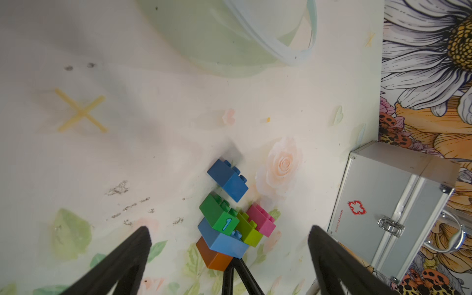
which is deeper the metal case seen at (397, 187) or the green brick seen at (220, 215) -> The metal case, it's more distant.
